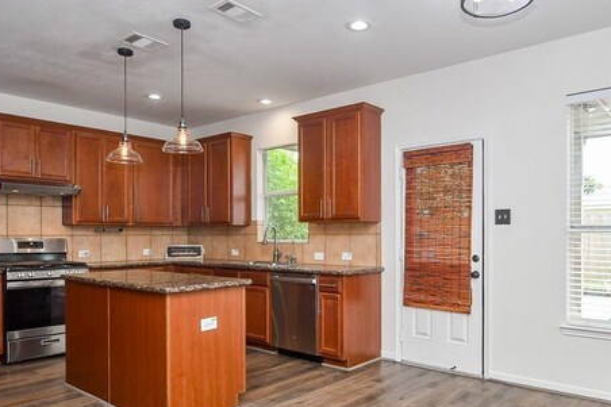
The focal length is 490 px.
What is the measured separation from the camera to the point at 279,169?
20.1 ft

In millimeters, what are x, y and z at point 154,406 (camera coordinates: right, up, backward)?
(-969, -1311, -3118)

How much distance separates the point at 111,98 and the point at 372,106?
2967 mm

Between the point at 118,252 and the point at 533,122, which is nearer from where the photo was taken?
the point at 533,122

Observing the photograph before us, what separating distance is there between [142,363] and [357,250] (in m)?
2.53

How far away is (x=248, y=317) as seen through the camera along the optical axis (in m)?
5.25

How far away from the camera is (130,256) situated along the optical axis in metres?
6.57

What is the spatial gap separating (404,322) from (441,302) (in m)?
0.48

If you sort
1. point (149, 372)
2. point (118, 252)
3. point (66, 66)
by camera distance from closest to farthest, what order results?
point (149, 372) < point (66, 66) < point (118, 252)

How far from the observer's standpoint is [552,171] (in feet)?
12.4

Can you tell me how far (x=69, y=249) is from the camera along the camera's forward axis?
19.7ft

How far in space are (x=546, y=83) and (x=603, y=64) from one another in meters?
0.41

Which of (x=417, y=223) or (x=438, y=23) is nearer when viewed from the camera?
(x=438, y=23)

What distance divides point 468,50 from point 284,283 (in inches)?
108

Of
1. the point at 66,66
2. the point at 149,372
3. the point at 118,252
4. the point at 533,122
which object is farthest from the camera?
the point at 118,252

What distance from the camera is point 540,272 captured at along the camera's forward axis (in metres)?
3.79

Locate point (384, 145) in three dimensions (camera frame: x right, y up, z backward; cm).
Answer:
(81, 58, -493)

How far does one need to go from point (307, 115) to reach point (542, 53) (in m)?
2.31

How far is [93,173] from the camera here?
5.95 m

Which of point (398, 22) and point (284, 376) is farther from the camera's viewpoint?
point (284, 376)

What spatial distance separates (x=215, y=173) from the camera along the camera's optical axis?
20.9ft

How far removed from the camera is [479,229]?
4.15 metres

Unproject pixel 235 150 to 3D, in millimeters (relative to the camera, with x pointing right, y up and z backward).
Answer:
(-864, 653, -6219)
